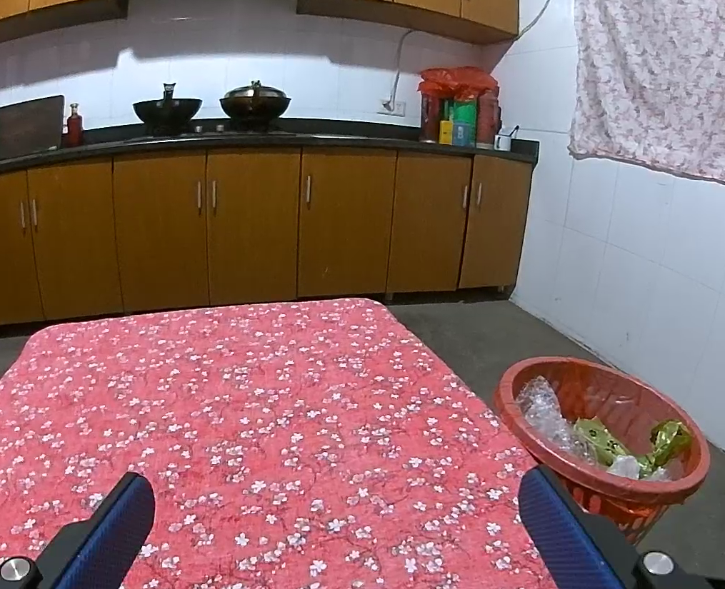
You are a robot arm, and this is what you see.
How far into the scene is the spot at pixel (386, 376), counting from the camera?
around 48.3 centimeters
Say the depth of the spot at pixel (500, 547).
around 26.2 centimeters
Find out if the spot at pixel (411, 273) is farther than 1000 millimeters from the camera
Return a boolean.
true
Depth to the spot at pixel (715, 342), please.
around 115.4 centimeters
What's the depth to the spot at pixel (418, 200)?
around 193.7 centimeters
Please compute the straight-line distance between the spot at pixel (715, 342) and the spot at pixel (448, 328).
around 111.9 centimeters
